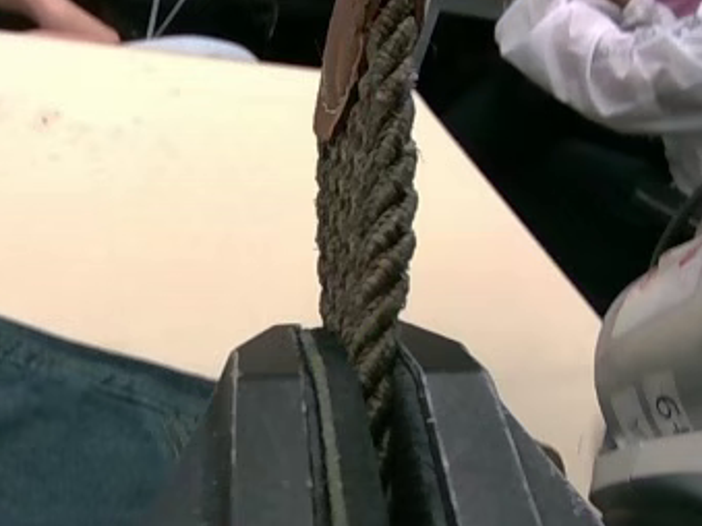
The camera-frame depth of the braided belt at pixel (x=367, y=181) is 0.085 m.
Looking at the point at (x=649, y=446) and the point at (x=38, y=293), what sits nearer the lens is the point at (x=649, y=446).
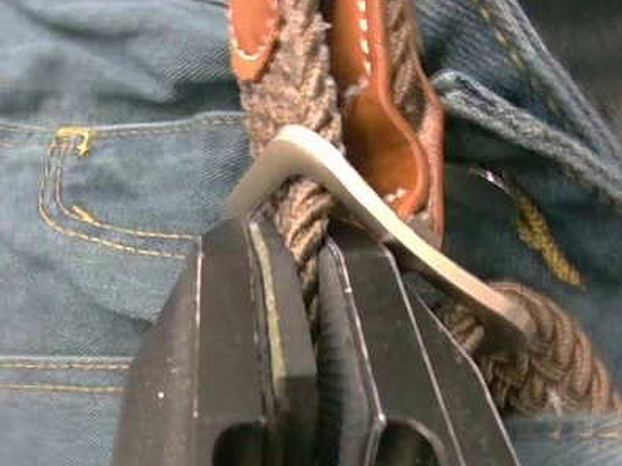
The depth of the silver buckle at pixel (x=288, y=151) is 0.090 m.
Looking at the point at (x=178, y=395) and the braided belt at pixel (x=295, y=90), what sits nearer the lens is the point at (x=178, y=395).
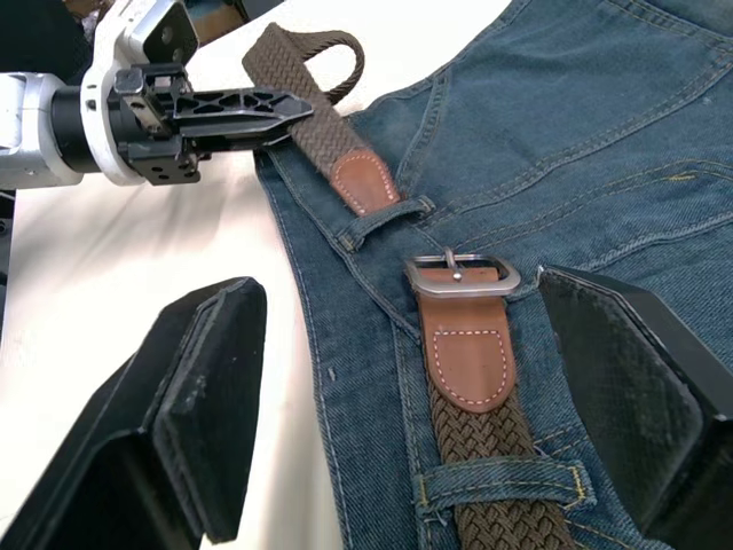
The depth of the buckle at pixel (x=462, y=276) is 0.173 m.
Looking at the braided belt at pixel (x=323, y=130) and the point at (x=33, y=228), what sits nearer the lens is the braided belt at pixel (x=323, y=130).
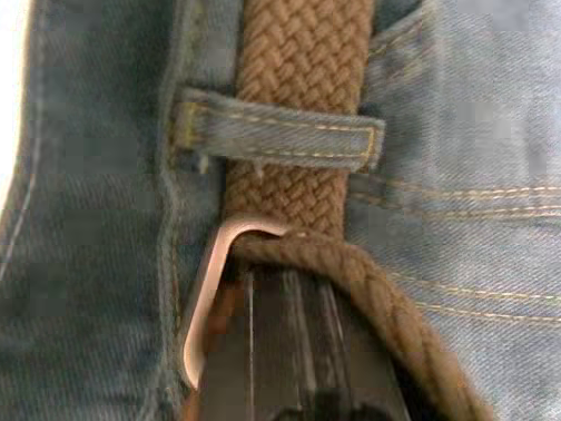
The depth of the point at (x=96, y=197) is 0.090 m.
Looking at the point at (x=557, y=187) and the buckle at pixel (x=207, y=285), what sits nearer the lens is the buckle at pixel (x=207, y=285).
